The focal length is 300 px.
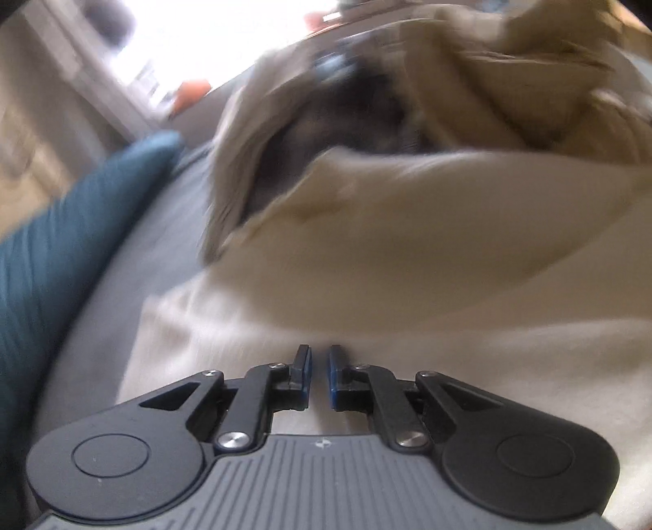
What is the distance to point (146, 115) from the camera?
3.911 feet

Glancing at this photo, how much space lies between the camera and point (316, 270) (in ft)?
0.637

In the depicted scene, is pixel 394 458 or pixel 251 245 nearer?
pixel 394 458

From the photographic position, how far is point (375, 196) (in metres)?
0.150

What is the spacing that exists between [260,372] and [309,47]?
251mm

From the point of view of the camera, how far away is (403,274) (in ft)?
0.534

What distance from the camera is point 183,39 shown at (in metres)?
1.455

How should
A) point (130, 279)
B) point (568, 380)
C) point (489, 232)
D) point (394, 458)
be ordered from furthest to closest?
point (130, 279) → point (489, 232) → point (568, 380) → point (394, 458)

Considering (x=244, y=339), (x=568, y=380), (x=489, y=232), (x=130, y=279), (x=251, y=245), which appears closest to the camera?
(x=568, y=380)

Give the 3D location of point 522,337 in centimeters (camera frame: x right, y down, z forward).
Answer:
(8.7, 2.5, 11.2)

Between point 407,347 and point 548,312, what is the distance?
0.071 m

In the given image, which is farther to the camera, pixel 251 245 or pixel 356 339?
pixel 251 245

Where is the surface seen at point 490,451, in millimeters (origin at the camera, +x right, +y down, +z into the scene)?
(34, 35, 49)

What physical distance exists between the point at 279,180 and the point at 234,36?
2.109 meters

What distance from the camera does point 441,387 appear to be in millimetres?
76

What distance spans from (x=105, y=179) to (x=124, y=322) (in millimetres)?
491

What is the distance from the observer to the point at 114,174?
613mm

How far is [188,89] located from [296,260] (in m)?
1.614

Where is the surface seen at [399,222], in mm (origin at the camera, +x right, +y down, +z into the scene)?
(39, -30, 153)

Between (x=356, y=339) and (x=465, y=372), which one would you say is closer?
(x=465, y=372)

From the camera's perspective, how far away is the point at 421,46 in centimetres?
13.3

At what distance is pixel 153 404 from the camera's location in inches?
2.55

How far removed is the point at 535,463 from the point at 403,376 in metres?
0.087
